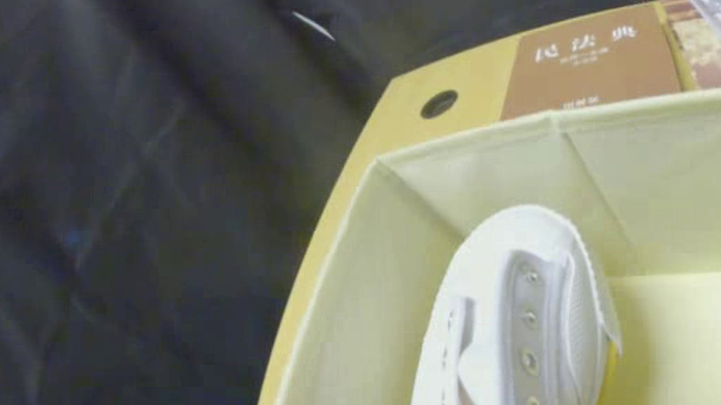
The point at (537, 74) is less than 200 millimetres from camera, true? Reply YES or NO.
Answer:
NO.
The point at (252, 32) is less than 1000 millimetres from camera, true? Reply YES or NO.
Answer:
YES.
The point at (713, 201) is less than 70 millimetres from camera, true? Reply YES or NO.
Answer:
NO.
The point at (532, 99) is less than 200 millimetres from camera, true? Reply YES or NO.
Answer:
NO.
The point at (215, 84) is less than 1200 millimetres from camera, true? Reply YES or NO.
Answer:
YES.
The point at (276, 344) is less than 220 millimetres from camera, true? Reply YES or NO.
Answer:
NO.
